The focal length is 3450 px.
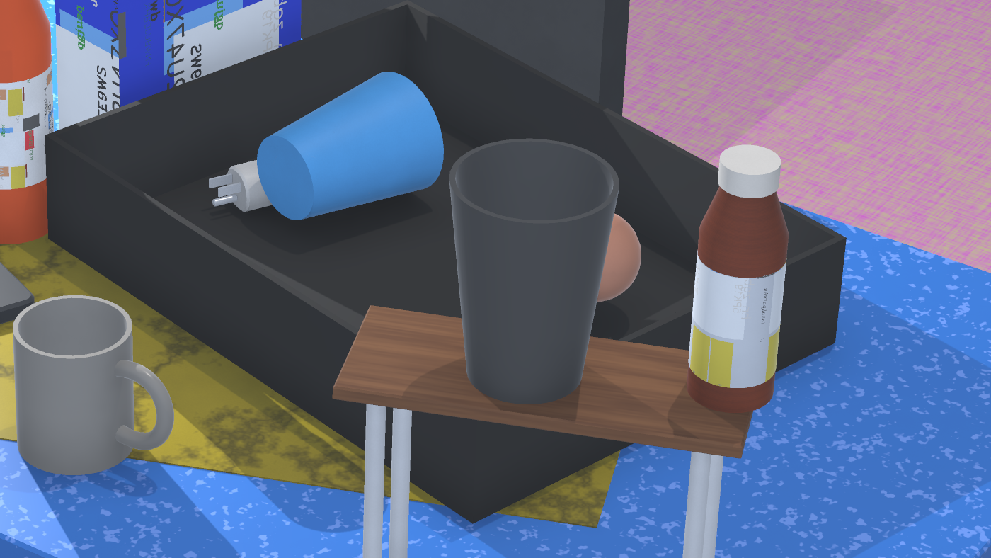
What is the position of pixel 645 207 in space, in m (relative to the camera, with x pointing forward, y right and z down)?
(2.200, 0.095, -0.046)

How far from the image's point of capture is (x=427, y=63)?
232.1cm

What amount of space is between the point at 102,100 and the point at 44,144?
7.2cm

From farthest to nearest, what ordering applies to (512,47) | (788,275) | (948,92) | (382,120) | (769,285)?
(948,92)
(512,47)
(382,120)
(788,275)
(769,285)

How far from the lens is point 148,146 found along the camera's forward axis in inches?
86.76

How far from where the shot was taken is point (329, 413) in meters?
2.009

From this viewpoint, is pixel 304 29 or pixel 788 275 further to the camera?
pixel 304 29

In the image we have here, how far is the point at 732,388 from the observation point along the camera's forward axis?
68.14 inches

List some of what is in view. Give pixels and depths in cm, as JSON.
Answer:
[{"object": "cup", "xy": [353, 150], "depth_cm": 216.7}, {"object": "bottle", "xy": [739, 285], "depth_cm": 169.9}]

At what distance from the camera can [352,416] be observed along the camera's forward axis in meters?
1.991

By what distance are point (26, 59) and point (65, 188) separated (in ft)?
0.284

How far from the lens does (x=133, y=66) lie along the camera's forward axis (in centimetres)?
219.5

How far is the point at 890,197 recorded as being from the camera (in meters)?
3.880

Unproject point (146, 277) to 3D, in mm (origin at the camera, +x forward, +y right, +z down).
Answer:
(2110, -213, -1)

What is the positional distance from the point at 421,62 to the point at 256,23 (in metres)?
0.126

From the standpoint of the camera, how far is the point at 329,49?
2282mm

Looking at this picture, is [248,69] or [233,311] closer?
[233,311]

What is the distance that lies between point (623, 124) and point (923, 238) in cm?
166.3
